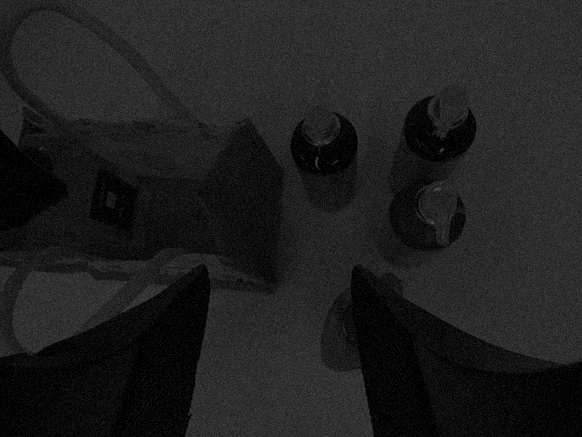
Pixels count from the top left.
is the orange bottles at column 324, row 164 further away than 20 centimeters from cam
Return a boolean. True
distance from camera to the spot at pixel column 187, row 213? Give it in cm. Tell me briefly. I'd estimate 46.4 centimeters.
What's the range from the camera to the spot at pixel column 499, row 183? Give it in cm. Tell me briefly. Close to 42.4 centimeters.
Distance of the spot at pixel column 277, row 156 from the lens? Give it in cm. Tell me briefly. Close to 46.9 centimeters.
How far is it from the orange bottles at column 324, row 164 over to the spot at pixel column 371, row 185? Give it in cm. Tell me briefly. Close to 14.6 centimeters.
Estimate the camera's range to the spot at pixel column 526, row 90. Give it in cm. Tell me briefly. 44.4 centimeters or so.
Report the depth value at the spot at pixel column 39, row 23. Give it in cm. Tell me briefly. Around 57.5 centimeters.
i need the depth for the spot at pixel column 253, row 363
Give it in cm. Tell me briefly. The depth is 41.7 centimeters.
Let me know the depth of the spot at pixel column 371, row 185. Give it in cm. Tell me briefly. Approximately 44.4 centimeters.
